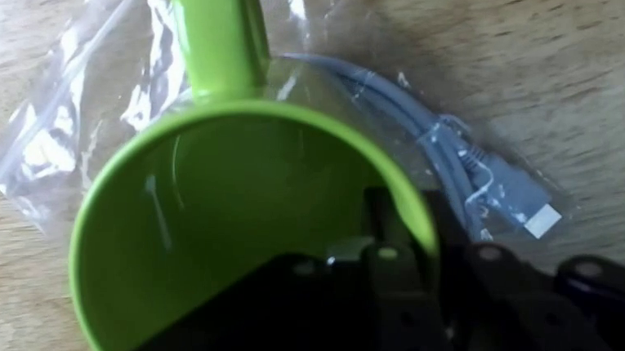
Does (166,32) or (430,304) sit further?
(166,32)

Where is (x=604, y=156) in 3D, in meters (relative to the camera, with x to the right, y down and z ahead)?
(0.117, -0.008, 0.243)

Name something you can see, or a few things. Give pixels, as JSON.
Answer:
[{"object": "cable", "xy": [402, 102]}]

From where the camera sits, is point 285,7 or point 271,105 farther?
point 285,7

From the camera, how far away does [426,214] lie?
13.9 centimetres

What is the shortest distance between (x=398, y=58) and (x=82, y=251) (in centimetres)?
14.4

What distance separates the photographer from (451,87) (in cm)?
23.7

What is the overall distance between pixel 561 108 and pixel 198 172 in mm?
144

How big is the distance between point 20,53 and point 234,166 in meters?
0.106

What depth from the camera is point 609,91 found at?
23.6 cm

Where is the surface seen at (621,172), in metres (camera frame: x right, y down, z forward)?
(0.125, -0.001, 0.245)

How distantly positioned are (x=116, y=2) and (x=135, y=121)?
0.047 metres

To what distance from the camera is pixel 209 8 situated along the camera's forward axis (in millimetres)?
137

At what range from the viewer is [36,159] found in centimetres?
25.0

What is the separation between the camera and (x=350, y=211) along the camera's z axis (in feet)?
0.728

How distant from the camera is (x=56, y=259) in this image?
0.875 ft

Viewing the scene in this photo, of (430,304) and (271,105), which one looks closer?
(430,304)

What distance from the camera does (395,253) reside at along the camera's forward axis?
129 mm
